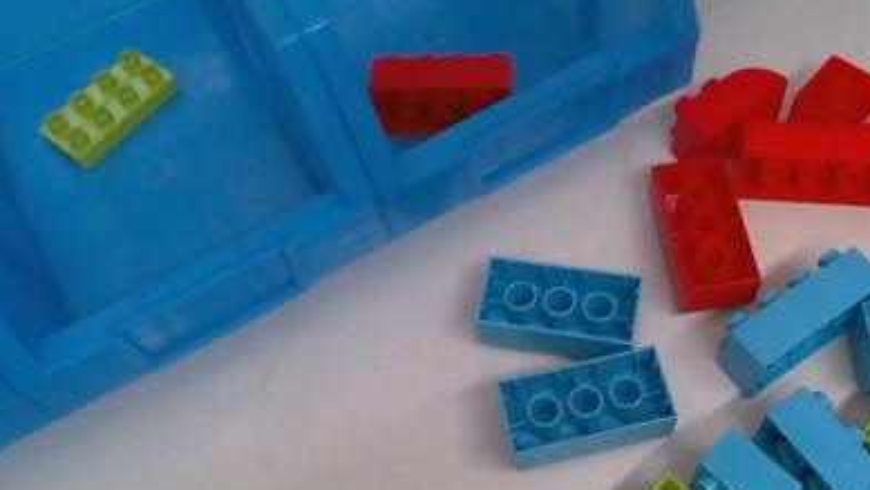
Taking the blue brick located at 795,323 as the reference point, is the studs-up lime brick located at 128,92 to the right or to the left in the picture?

Left

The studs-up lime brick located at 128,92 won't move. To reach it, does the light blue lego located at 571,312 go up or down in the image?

Up

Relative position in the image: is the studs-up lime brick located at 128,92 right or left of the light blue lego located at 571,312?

Left

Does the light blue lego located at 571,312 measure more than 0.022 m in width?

Yes

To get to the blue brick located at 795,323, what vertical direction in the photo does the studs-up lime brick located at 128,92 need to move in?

Down

